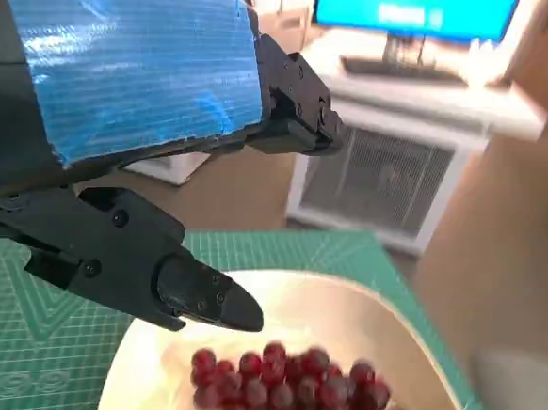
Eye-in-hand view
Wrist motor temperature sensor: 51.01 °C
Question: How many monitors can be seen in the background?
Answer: One monitor

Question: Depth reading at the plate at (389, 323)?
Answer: Around 313 millimetres.

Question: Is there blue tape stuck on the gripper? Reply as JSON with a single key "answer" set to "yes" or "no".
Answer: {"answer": "yes"}

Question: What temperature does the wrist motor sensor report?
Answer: 51.01 °C

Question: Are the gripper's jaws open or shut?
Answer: Open

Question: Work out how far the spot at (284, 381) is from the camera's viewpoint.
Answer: Around 263 millimetres.

